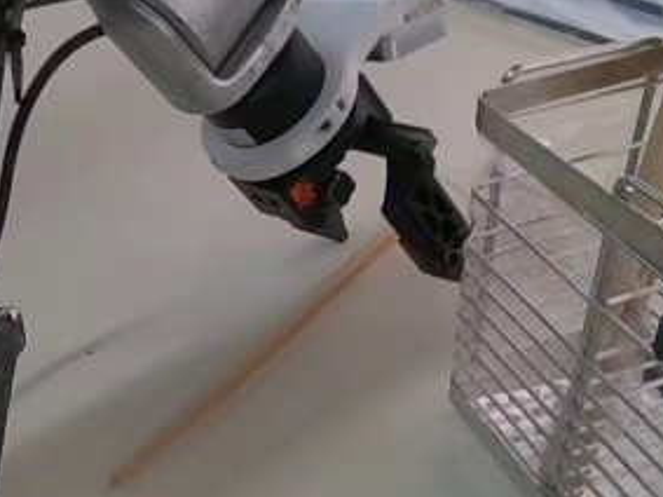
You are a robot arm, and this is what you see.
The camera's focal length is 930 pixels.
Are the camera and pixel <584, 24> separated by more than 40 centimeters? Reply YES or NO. YES.
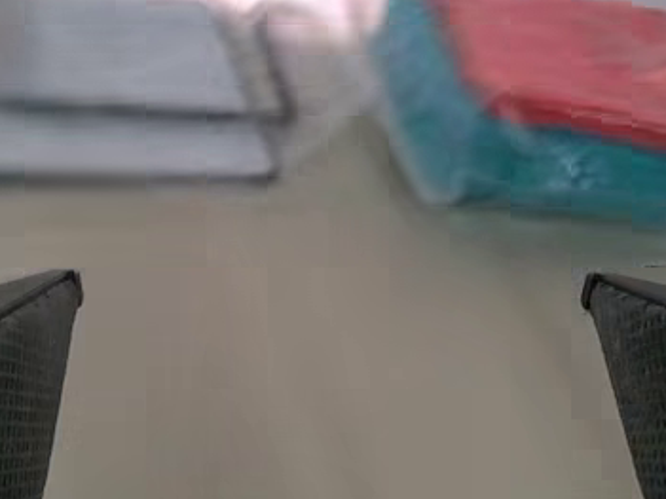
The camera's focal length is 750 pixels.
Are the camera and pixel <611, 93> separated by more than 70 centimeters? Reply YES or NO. NO.
